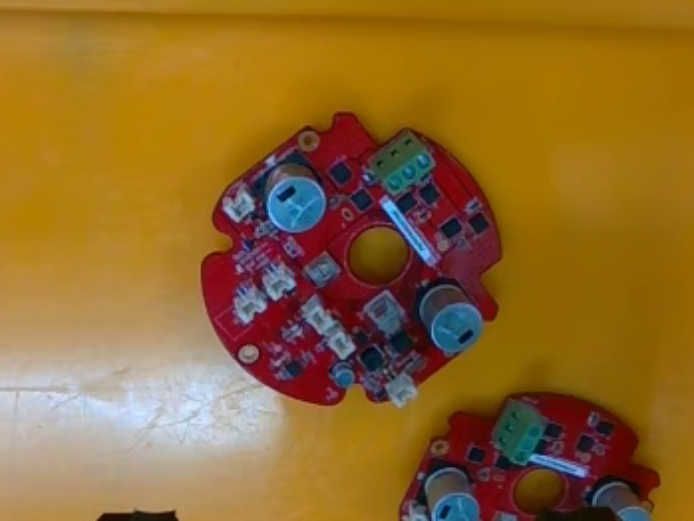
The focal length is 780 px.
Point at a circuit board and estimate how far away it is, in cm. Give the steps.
Pixel: (287, 293)
Endpoints: (238, 363), (461, 168)
Apparent size = √((461 − 238)² + (363 − 168)²) = 296 px
Real size ≈ 9.1 cm
Distance from the camera = focal length × real size / apparent size = 780 × 9.1 / 296 = 24.0 cm
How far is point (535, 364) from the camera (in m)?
0.27
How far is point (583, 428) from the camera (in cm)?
27.3
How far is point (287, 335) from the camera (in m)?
0.24
